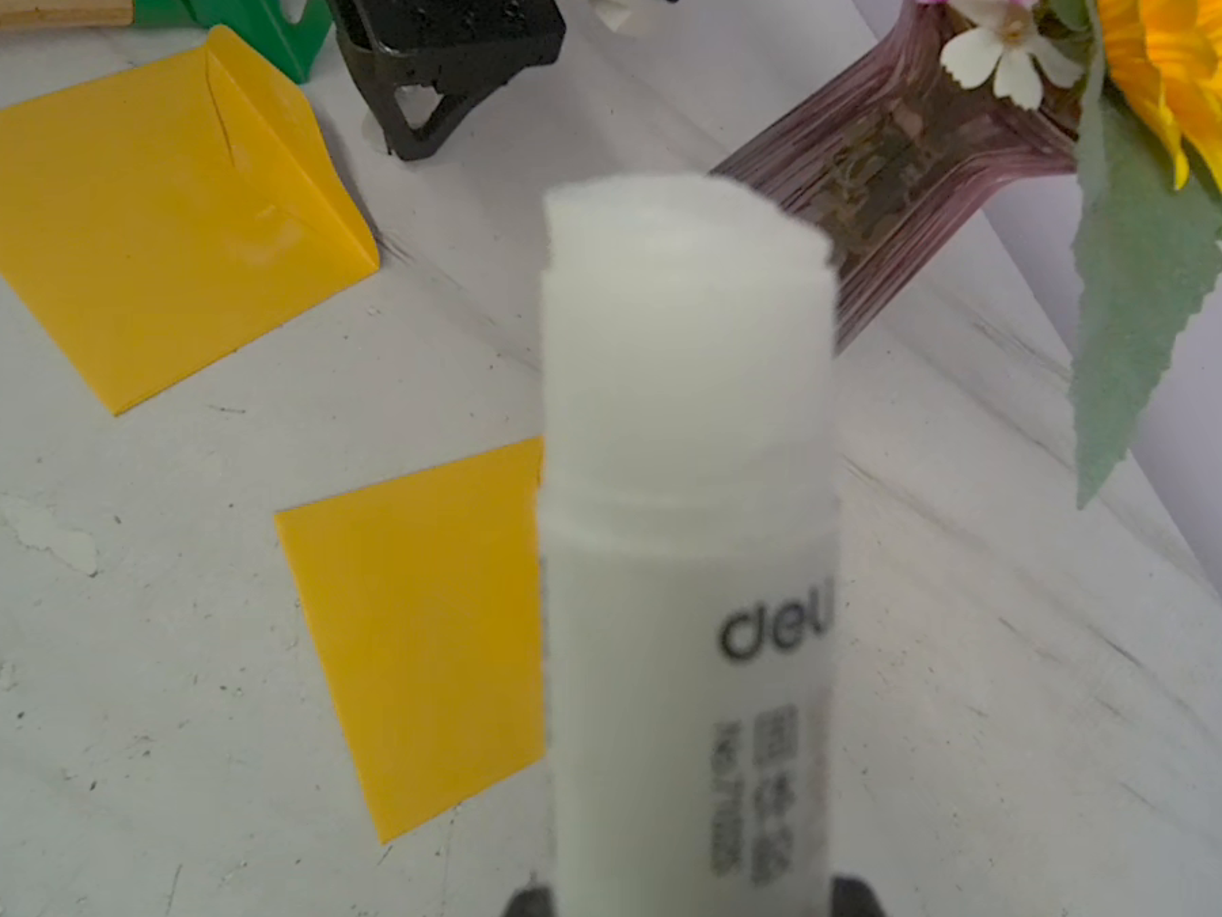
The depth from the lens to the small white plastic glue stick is 2.5 inches.
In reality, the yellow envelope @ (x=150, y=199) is 4.8 inches wide.
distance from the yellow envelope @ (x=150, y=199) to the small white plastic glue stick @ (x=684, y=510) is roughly 13.6 inches
